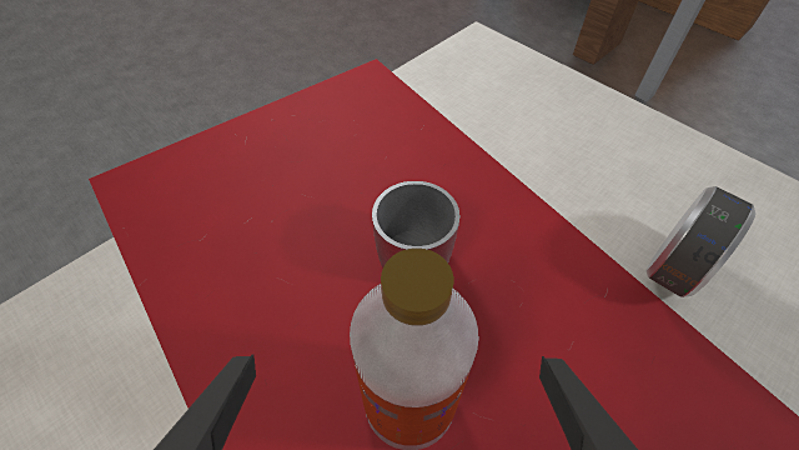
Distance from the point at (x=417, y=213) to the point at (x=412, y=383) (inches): 8.1 inches
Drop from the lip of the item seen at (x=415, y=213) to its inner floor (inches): 2.3 inches
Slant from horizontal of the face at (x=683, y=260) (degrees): 68°
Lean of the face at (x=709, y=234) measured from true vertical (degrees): 56°
